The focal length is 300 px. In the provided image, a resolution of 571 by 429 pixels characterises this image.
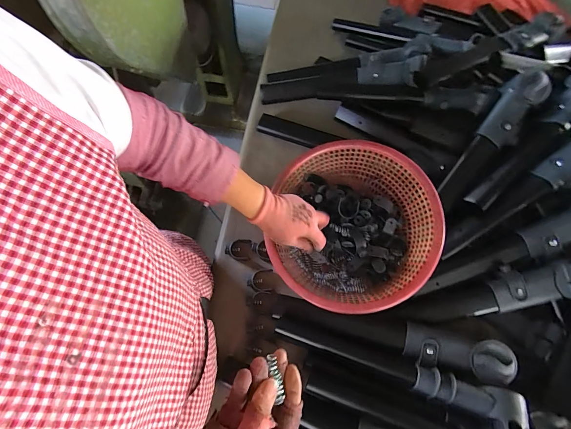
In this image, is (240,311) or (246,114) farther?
(246,114)

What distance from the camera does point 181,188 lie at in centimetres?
41.8

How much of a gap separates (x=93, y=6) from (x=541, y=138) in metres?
0.873

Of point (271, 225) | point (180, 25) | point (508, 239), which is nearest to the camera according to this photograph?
point (271, 225)

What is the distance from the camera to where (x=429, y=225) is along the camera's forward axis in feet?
1.720

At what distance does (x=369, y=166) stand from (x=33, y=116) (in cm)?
52.4

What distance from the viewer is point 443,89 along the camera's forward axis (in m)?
0.653

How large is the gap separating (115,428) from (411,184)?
21.06 inches

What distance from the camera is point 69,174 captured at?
0.190 meters

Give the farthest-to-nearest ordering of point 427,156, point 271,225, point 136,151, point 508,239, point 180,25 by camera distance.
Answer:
point 180,25, point 427,156, point 508,239, point 271,225, point 136,151

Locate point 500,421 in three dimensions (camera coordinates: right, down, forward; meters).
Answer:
(0.306, 0.294, 0.421)

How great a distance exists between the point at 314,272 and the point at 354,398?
22.0 centimetres

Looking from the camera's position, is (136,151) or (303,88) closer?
(136,151)

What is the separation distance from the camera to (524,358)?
517 mm

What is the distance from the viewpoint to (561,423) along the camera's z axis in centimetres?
46.8

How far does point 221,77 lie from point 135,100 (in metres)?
1.135

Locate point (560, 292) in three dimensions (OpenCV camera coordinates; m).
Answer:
(0.466, 0.132, 0.501)

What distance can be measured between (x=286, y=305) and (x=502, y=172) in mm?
490

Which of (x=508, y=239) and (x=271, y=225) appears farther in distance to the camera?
(x=508, y=239)

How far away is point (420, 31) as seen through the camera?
0.749 m

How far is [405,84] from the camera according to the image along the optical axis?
2.157 ft

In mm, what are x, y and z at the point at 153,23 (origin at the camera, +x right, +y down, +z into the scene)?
(-312, -451, 701)

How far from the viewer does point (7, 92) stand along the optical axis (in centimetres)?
16.9
